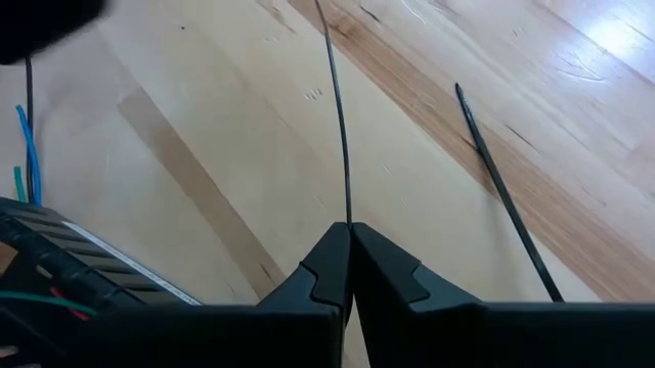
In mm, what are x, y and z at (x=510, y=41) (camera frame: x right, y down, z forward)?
(89, -70, 159)

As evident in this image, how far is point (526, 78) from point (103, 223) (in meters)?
0.212

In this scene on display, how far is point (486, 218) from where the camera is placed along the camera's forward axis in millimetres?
139

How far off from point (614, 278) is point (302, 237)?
125 millimetres

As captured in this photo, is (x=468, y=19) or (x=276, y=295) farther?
(x=468, y=19)

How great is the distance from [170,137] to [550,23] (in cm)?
19.5

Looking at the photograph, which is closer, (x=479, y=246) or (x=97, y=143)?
(x=479, y=246)

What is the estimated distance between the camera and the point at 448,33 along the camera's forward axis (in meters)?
0.164

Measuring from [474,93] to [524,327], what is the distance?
0.141 metres

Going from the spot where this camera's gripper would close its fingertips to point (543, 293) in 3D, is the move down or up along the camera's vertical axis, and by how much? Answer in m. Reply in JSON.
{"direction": "down", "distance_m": 0.025}

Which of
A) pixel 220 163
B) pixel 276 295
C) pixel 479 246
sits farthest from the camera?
pixel 220 163

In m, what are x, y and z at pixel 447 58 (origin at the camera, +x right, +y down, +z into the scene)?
(0.059, -0.061, 0.160)

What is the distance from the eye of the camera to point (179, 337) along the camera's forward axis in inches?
1.34

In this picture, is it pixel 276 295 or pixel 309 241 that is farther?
pixel 309 241

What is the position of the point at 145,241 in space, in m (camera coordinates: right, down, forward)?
(-0.084, 0.026, 0.153)

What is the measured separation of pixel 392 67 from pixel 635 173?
11.3 centimetres

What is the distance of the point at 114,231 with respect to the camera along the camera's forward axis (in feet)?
0.513

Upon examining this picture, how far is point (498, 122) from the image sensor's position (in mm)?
149

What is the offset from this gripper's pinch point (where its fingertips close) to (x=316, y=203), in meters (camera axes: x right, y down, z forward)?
(-0.015, -0.010, 0.039)

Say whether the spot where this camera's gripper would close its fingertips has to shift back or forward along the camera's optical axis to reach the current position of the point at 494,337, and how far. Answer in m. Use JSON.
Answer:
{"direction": "back", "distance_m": 0.074}

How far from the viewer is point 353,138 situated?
0.155 m

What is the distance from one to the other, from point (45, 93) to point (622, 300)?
291 millimetres

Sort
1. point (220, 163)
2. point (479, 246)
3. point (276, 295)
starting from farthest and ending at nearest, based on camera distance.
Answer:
point (220, 163) → point (479, 246) → point (276, 295)

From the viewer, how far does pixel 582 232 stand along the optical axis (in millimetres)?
134

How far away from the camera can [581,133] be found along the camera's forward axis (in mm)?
144

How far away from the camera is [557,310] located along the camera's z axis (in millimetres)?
35

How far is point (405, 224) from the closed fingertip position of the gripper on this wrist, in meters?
0.040
